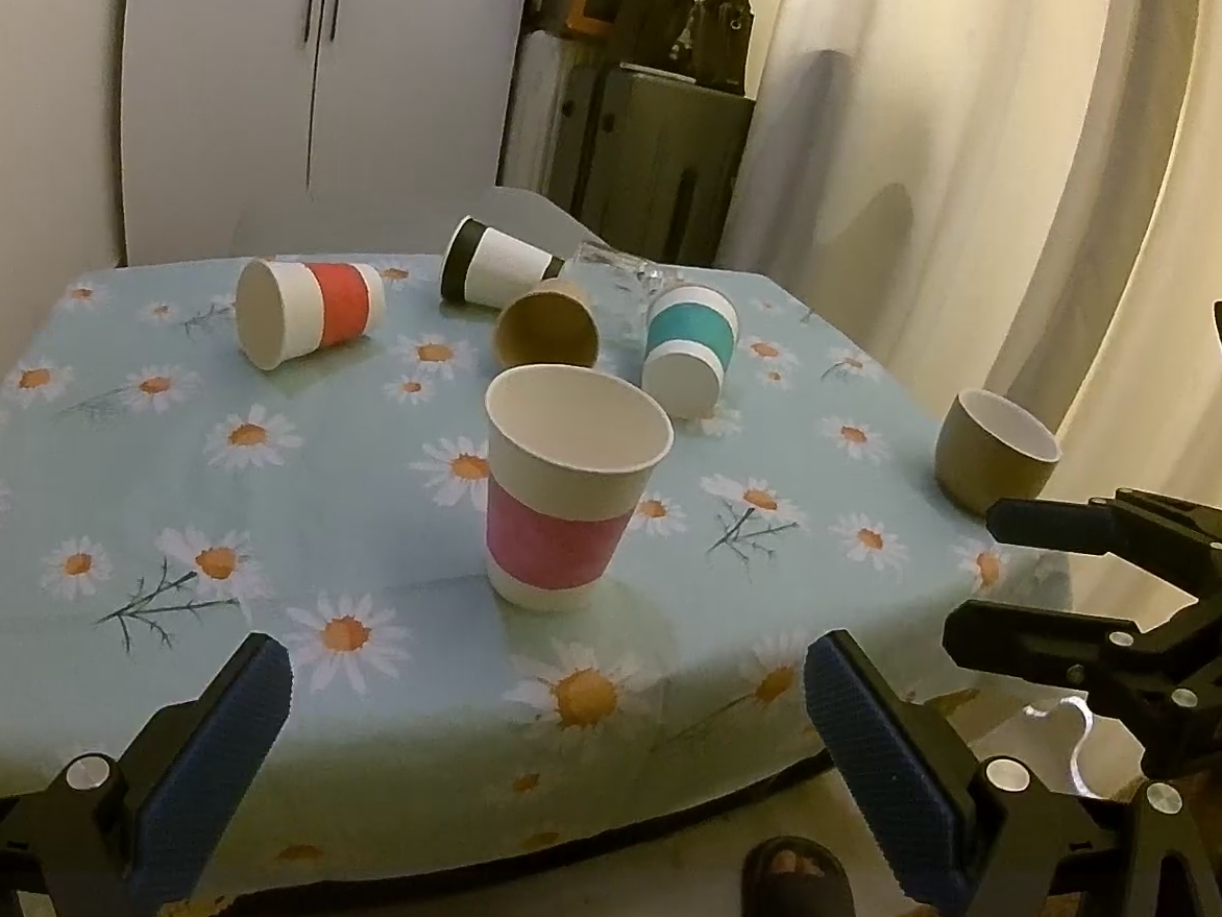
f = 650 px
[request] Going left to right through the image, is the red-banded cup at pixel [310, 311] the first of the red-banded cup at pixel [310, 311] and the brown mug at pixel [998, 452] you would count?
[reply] yes
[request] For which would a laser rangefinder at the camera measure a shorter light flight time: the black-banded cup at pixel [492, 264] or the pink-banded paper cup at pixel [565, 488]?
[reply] the pink-banded paper cup
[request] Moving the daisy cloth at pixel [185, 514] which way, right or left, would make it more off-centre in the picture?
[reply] left
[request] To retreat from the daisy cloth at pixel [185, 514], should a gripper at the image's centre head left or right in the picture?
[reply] right
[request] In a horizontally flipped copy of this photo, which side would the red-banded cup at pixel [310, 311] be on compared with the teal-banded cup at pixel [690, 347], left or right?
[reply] right
